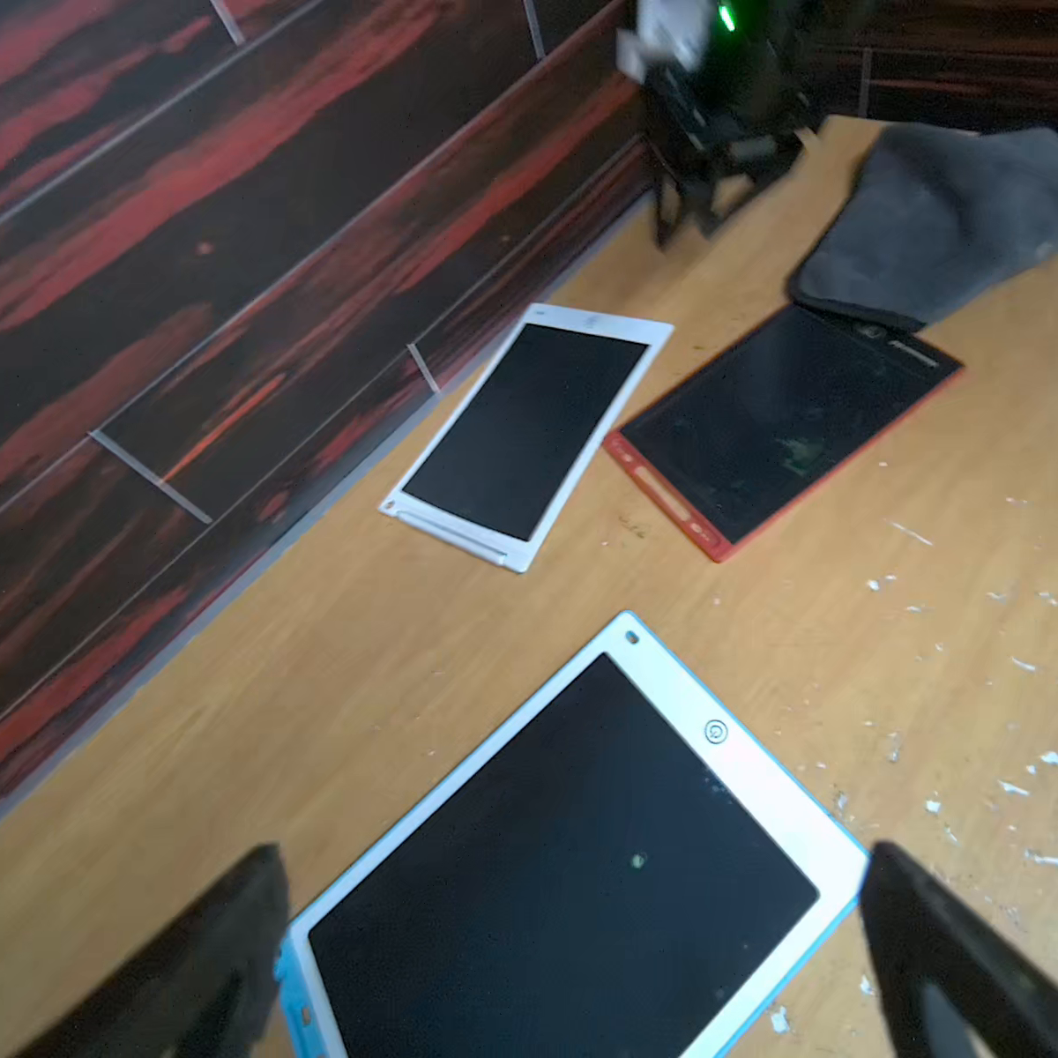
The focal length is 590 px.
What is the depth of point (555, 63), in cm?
54.5
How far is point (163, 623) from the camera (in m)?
0.498
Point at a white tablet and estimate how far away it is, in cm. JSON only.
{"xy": [522, 430], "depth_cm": 50.0}
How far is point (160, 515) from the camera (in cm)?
46.3
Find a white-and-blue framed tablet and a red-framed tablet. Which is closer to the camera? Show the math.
White-and-blue framed tablet: at (517, 932), depth ≈ 30.8 cm
Red-framed tablet: at (786, 421), depth ≈ 42.5 cm
Comparison: 30.8 < 42.5
Closer: white-and-blue framed tablet
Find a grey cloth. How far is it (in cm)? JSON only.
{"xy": [950, 220], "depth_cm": 44.5}
